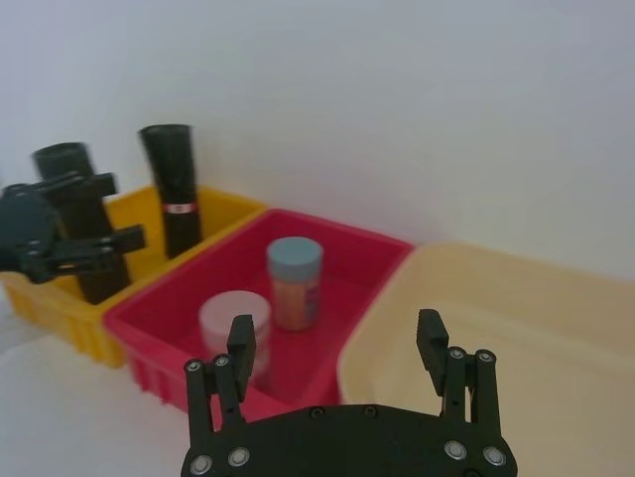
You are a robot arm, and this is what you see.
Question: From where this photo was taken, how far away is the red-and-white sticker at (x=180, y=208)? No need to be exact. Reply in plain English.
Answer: It's about 43 cm away.

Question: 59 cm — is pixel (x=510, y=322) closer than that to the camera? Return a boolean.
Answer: true

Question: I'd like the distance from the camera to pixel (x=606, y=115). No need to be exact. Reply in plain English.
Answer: 31 cm or so.

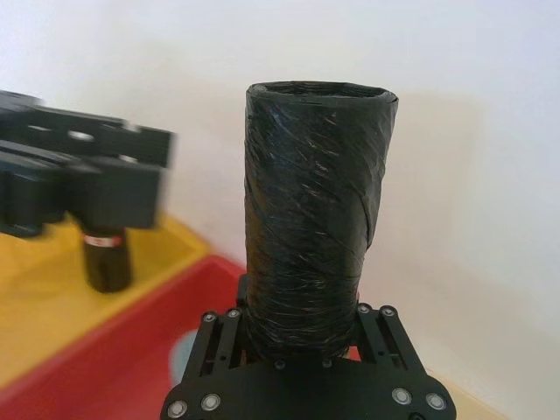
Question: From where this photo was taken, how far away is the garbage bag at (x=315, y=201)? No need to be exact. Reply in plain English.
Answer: It's about 10 cm away.

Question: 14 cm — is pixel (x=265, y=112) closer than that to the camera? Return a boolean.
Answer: true

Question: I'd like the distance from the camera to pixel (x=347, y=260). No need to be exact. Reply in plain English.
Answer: 11 cm or so.

